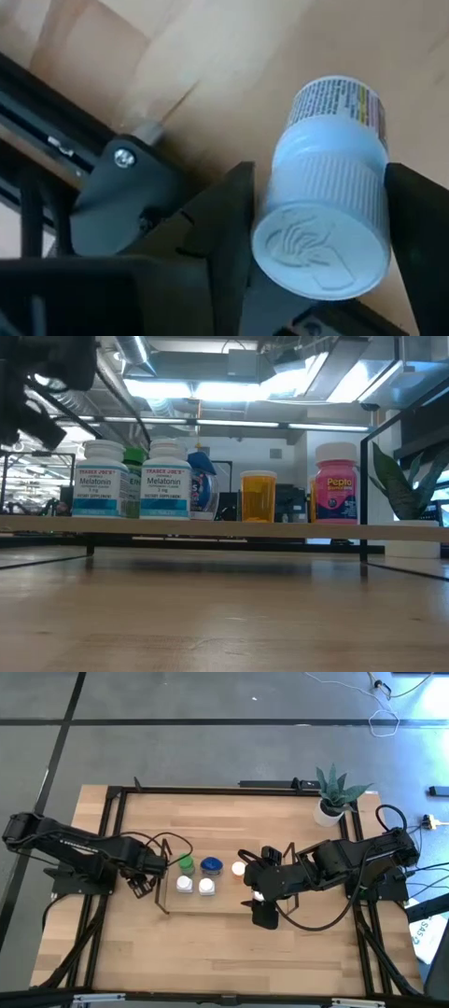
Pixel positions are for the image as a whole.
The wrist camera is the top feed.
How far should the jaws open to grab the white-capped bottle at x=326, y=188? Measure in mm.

~29mm

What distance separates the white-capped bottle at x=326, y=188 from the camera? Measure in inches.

~3.5in

